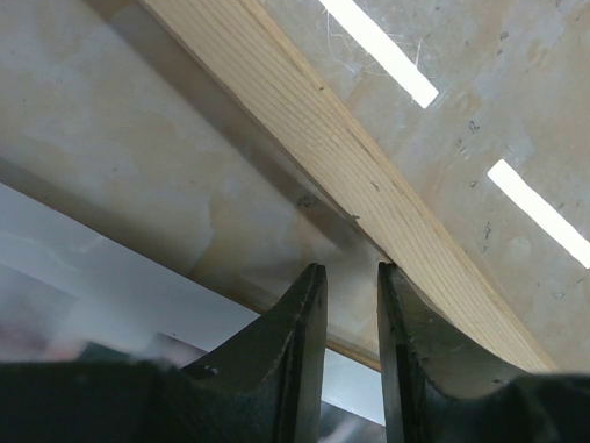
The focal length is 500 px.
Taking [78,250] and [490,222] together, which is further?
[490,222]

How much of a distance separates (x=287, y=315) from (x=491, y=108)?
0.098 meters

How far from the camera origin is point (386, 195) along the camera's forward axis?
136mm

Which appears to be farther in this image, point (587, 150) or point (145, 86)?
point (587, 150)

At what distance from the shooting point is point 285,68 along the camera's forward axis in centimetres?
12.3

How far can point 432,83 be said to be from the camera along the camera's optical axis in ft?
0.473

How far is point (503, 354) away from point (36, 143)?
0.529 ft

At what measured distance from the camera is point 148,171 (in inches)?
5.06

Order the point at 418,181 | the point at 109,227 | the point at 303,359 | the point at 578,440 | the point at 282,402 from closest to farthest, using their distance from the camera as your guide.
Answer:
1. the point at 578,440
2. the point at 282,402
3. the point at 303,359
4. the point at 109,227
5. the point at 418,181

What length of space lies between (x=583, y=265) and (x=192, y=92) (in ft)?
0.542

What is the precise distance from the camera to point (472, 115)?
152 mm

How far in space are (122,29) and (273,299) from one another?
0.270 feet

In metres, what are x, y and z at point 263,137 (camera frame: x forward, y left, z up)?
(0.134, 0.008, 0.022)

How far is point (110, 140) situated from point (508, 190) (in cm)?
12.5

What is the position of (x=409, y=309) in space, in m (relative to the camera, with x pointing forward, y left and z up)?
(0.105, -0.025, -0.019)

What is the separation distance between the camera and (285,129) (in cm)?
12.6

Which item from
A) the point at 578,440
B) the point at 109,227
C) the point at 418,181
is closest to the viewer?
the point at 578,440

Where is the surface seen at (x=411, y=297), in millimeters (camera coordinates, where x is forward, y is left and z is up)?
(114, -27, -17)

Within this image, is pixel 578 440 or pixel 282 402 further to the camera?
pixel 282 402

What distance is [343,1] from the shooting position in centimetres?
12.9

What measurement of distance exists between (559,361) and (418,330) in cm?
15.2

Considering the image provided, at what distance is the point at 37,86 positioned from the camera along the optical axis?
0.378ft

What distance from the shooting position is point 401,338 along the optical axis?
0.099 m
